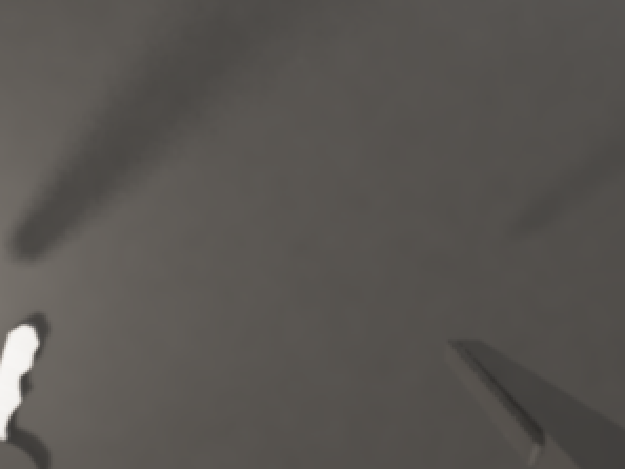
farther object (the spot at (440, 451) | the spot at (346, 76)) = the spot at (440, 451)
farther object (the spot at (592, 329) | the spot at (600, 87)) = the spot at (592, 329)
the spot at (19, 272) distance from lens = 0.105 metres
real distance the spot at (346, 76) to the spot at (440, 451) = 0.097 metres
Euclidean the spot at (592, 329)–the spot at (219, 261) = 0.098 metres
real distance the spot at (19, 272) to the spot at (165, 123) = 0.041 metres
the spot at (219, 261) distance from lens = 0.113 metres
